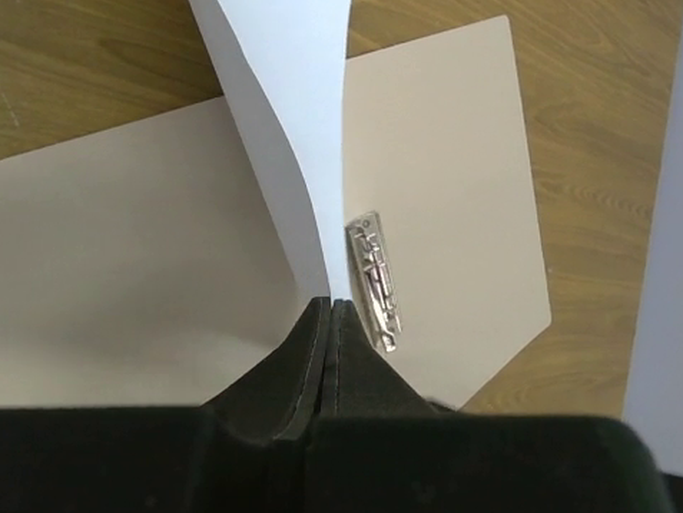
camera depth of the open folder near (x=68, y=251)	27.5 cm.
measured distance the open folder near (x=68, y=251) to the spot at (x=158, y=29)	12.2 cm.
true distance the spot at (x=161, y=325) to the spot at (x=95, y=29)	15.4 cm.
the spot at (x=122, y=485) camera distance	3.2 cm.
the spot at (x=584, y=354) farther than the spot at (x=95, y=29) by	36.7 cm.
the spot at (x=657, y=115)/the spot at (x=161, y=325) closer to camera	The spot at (x=161, y=325).
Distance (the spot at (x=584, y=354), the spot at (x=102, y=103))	56.8 cm.
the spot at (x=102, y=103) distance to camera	27.5 cm.
